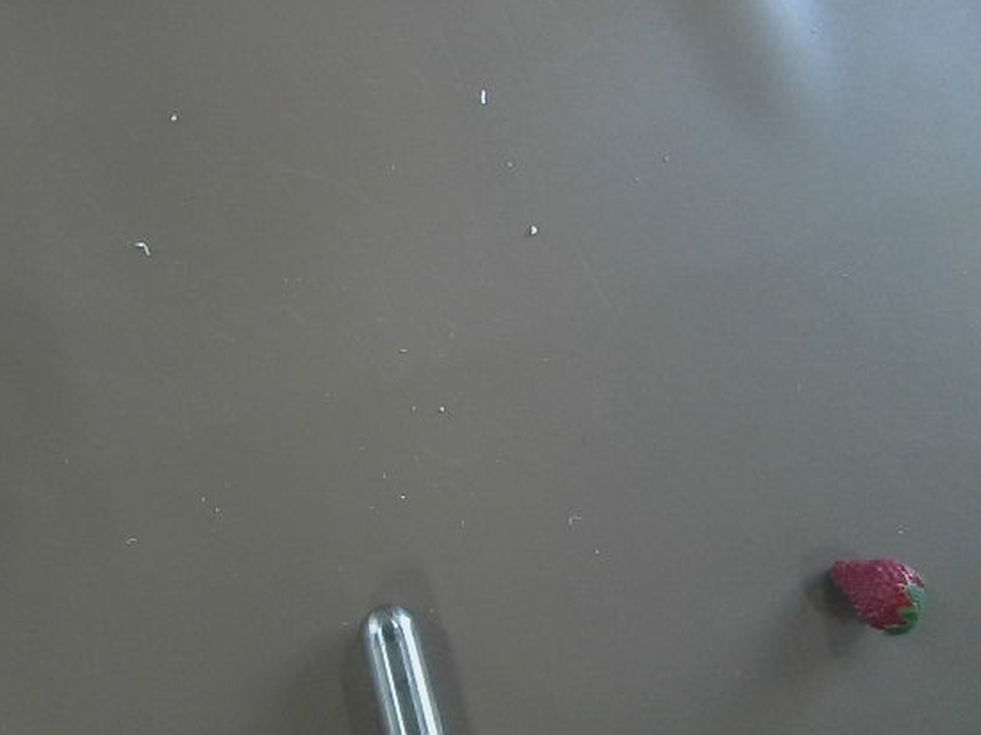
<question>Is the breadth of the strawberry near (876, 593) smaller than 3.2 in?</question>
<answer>Yes</answer>
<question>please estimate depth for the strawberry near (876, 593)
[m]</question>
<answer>0.350</answer>
